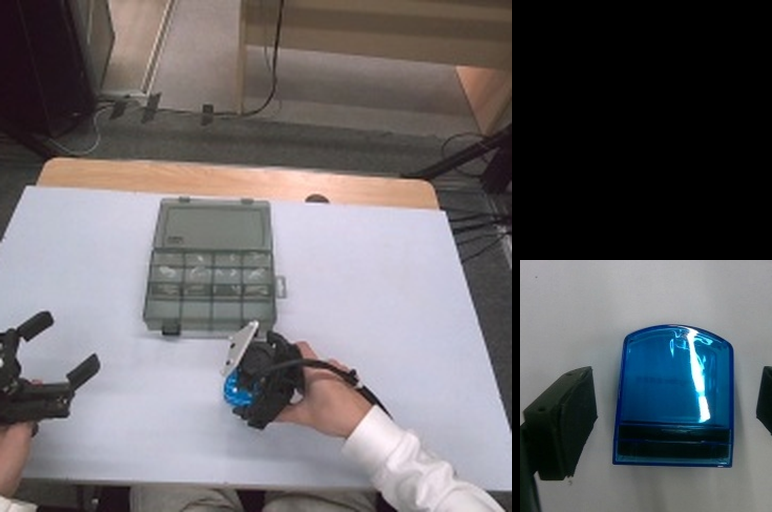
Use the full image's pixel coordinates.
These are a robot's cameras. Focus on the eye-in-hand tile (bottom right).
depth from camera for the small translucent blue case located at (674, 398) The small translucent blue case located at (674, 398) sits about 9.6 cm away.
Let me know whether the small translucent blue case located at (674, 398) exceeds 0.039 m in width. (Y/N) Y
